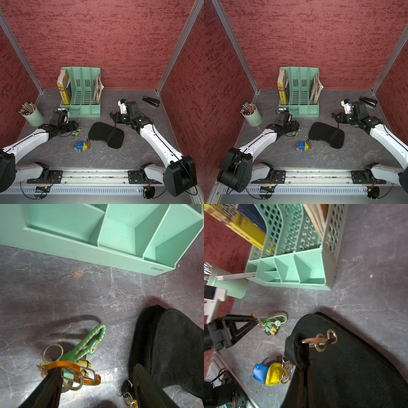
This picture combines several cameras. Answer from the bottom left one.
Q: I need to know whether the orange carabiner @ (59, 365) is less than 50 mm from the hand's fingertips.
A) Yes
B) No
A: A) Yes
